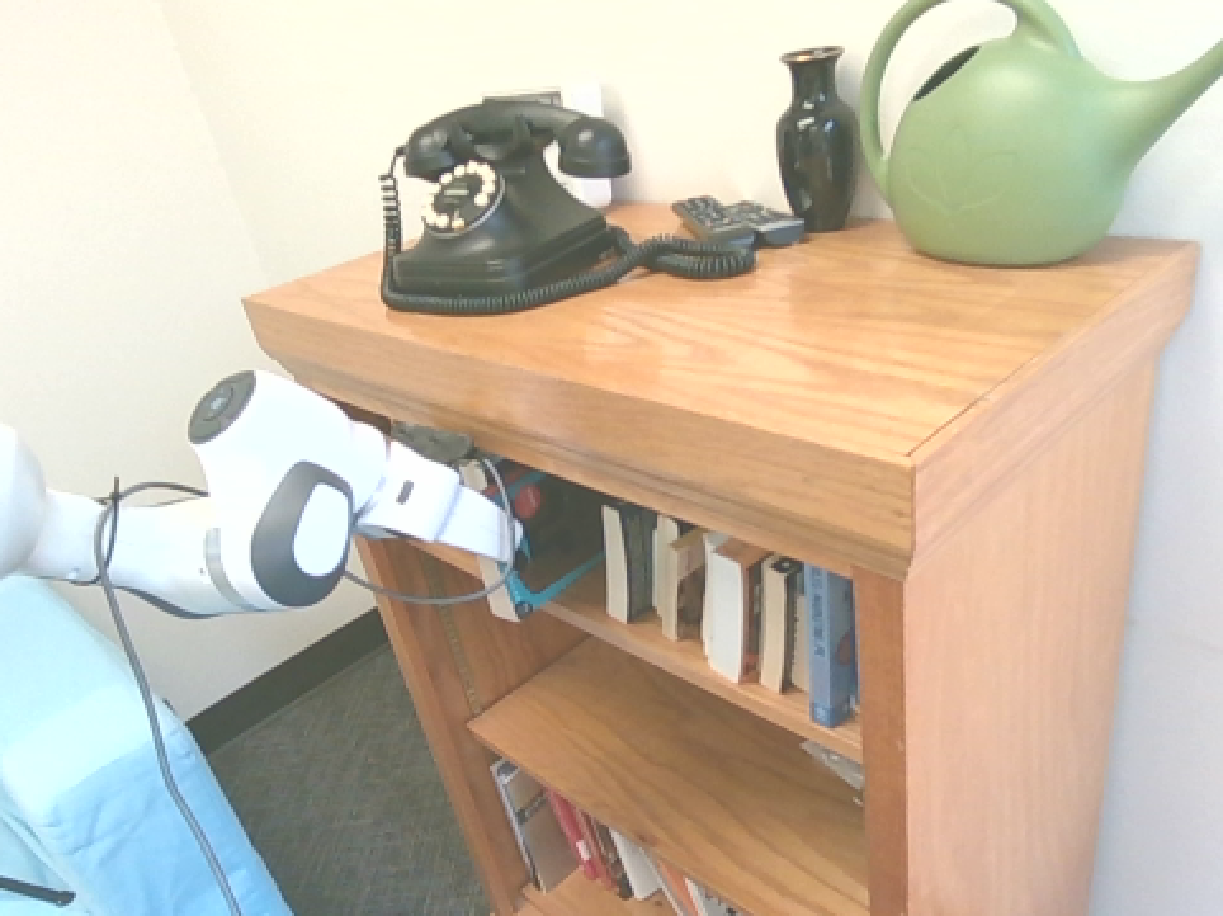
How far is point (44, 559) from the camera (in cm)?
67.6
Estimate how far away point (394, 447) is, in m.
0.819
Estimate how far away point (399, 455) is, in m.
0.819
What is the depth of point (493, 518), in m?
0.832
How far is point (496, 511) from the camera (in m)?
0.833
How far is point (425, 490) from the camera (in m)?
0.803
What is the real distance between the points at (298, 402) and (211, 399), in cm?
6.1
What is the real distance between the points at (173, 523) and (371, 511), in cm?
14.7
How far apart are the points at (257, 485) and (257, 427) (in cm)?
4.2
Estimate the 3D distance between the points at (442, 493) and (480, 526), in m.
0.045
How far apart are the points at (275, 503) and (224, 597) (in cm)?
8.7
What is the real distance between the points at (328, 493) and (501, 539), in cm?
15.6
